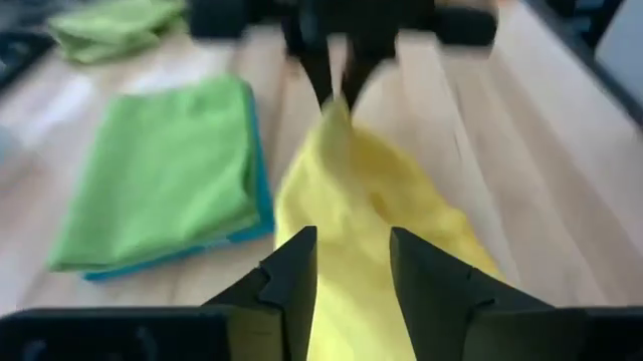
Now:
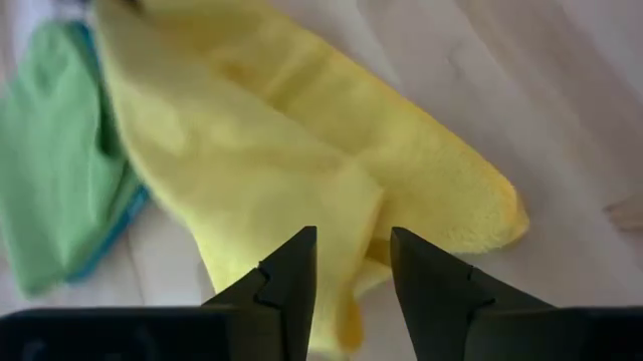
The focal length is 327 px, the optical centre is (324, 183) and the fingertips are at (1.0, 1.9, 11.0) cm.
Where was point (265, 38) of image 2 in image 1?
[413, 196]
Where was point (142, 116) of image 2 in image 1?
[310, 192]
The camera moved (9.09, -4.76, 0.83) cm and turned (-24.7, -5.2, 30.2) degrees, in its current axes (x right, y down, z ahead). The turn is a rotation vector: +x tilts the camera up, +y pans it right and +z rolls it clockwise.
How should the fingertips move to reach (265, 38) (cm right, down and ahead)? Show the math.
In image 1: (413, 196)
Lens distortion: small
Without the rotation = (413, 196) rotated by (24.7, 5.2, -30.2) degrees = (410, -12)
Shift in x = 410 - 265 = 145 px
Pixels from centre = 410 - 324 = 86 px
Depth = (focal length * move right - pixels from centre * move ahead) / shift = (327 * 9.09 - 86 * 0.83) / 145 = (2972.43 - 71.38) / 145 = 2901.05 / 145 = 20.0 cm
Right of the camera = (x - centre x) * depth / focal length = (265 - 324) * 20.0 / 327 = -3.6 cm
Down from the camera = (y - centre y) * depth / focal length = (38 - 183) * 20.0 / 327 = -8.9 cm
Offset = (right, down, depth) - fingertips = (-3.6, -8.9, 20.0) - (1.0, 1.9, 11.0) = (-4.6, -10.8, 9.0) cm
Would closing now pinch that exact spot? no
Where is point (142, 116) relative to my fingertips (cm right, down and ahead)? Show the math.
In image 1: (310, 192)
Lens distortion: small
Without the rotation = (310, 192) rotated by (24.7, 5.2, -30.2) degrees = (307, 49)
Shift in x = 307 - 142 = 165 px
Pixels from centre = 307 - 324 = -17 px
Depth = (focal length * move right - pixels from centre * move ahead) / shift = (327 * 9.09 - (-17) * 0.83) / 165 = (2972.43 - (-14.11)) / 165 = 2986.54 / 165 = 18.1 cm
Right of the camera = (x - centre x) * depth / focal length = (142 - 324) * 18.1 / 327 = -10.1 cm
Down from the camera = (y - centre y) * depth / focal length = (116 - 183) * 18.1 / 327 = -3.7 cm
Offset = (right, down, depth) - fingertips = (-10.1, -3.7, 18.1) - (1.0, 1.9, 11.0) = (-11.1, -5.6, 7.1) cm
Would closing now pinch that exact spot? no
